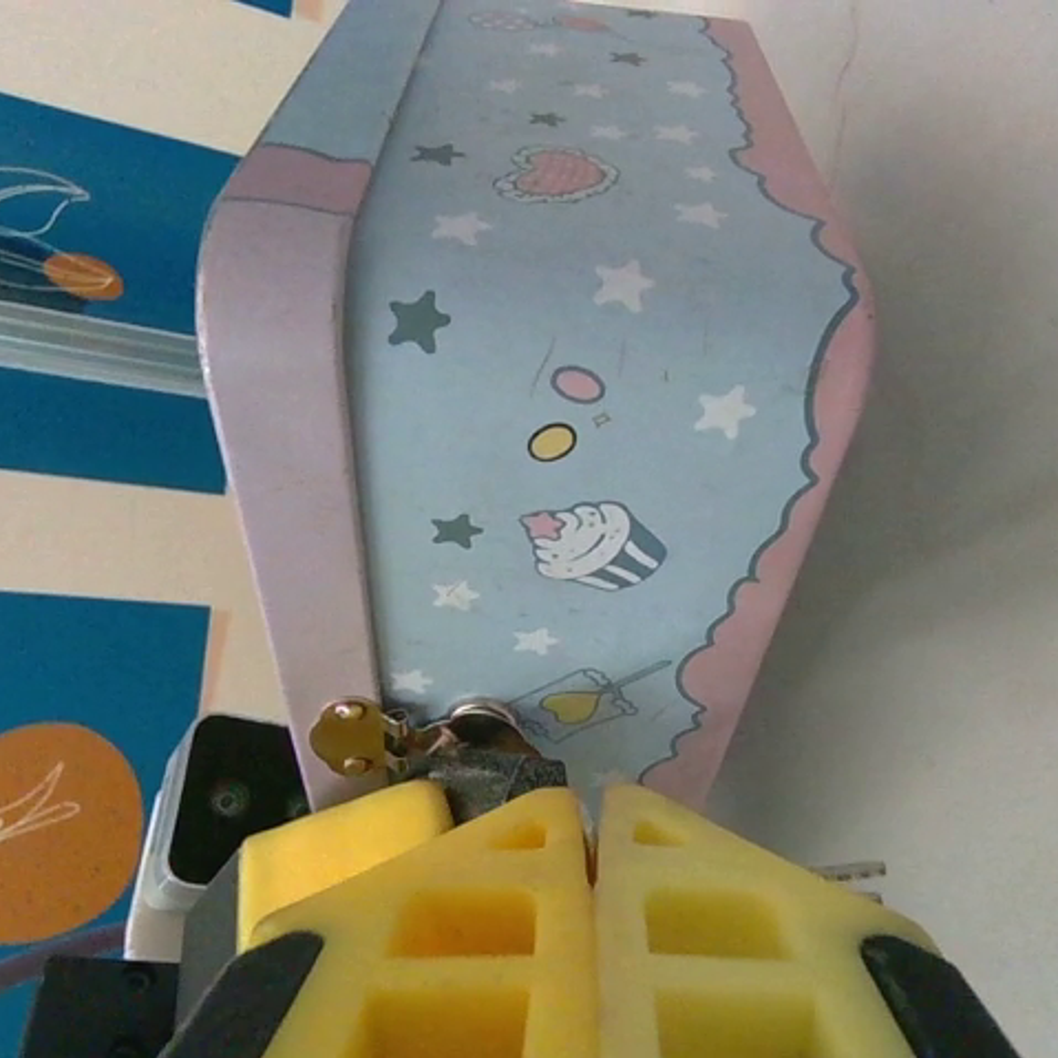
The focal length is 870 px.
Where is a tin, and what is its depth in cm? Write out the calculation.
Pixel: (584, 354)
Edge pixels: (211, 404), (862, 401)
Span in pixels = √((862 − 211)² + (404 − 401)²) = 651 px
Real span ≈ 7.2 cm
Depth = focal length × real span ÷ span in pixels = 870 × 7.2 ÷ 651 = 9.6 cm
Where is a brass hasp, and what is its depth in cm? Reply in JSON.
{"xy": [347, 736], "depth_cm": 13.5}
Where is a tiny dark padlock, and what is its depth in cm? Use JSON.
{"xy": [489, 763], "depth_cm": 13.3}
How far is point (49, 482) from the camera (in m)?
0.748
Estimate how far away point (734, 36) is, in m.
0.146
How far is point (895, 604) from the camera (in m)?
0.178
